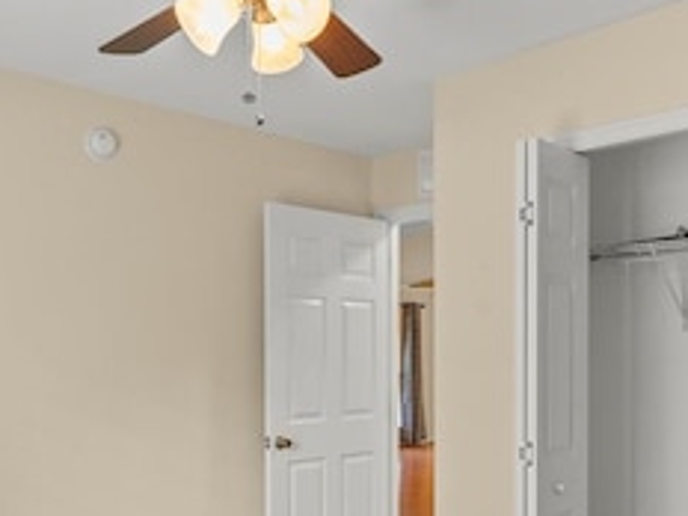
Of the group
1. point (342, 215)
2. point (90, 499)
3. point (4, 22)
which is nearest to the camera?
point (4, 22)

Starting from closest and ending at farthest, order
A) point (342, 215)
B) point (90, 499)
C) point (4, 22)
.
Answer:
point (4, 22), point (90, 499), point (342, 215)

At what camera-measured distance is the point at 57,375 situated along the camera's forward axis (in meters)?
3.51

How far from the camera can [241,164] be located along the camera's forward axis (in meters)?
4.28

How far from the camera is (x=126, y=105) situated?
386 cm

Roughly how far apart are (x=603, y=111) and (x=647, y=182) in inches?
26.1

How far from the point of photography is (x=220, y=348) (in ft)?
13.4

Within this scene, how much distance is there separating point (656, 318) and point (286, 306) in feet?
5.65

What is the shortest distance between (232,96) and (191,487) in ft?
5.90

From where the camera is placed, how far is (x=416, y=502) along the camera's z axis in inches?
298

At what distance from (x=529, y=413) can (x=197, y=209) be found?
1.97 meters

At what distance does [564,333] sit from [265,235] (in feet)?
5.54

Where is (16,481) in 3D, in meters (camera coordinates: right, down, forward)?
(-1.33, 0.92, 3.33)

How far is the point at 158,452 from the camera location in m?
3.80

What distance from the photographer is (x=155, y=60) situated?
3.37 metres

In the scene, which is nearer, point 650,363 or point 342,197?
point 650,363

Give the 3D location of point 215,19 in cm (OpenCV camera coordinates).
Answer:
(-29, -51, 195)

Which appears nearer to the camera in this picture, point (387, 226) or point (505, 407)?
point (505, 407)

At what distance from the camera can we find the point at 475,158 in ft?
11.5

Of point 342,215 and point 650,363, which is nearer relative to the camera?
point 650,363

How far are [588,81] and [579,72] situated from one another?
5 centimetres

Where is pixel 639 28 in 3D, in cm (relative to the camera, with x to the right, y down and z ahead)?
(101, -77, 308)

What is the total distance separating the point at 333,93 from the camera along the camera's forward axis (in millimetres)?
3752
